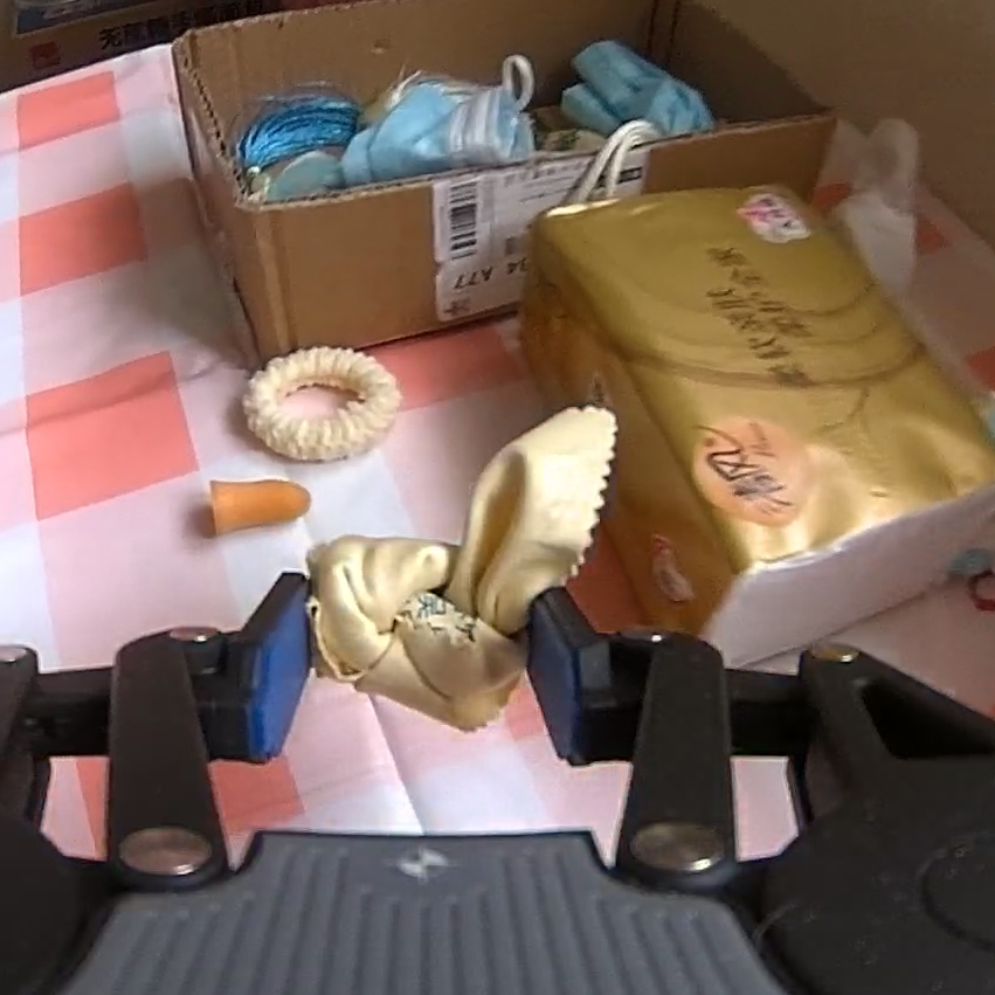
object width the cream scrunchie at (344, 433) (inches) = 2
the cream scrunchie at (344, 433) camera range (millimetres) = 264
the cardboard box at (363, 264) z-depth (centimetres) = 27
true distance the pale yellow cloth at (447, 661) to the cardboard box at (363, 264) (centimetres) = 15
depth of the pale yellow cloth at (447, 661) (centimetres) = 14
